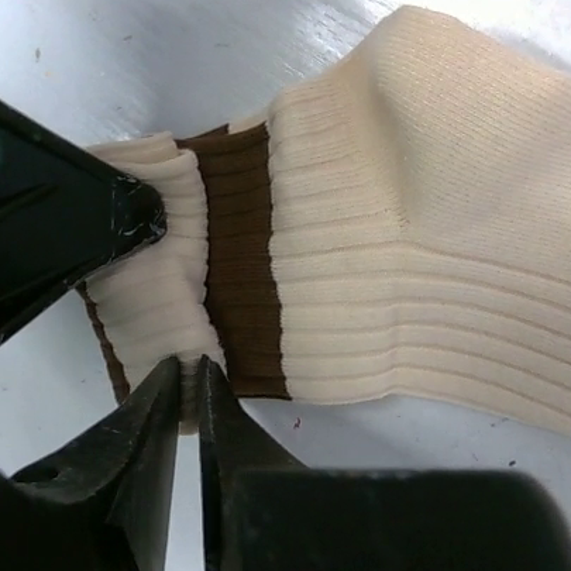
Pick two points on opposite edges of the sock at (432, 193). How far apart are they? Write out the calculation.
Actual size ≈ 8.4 cm
Edges: (400, 392), (461, 25)
Size in pixels = √((461 − 400)² + (392 − 25)²) = 372 px
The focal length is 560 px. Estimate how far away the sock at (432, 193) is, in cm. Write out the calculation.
Distance = focal length × actual size ÷ size in pixels = 560 × 8.4 ÷ 372 = 12.6 cm
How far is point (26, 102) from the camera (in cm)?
18.3
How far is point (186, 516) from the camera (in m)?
0.186
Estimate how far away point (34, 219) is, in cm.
12.1
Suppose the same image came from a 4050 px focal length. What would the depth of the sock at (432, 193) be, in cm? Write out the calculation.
Distance = focal length × actual size ÷ size in pixels = 4050 × 8.4 ÷ 372 = 91.5 cm
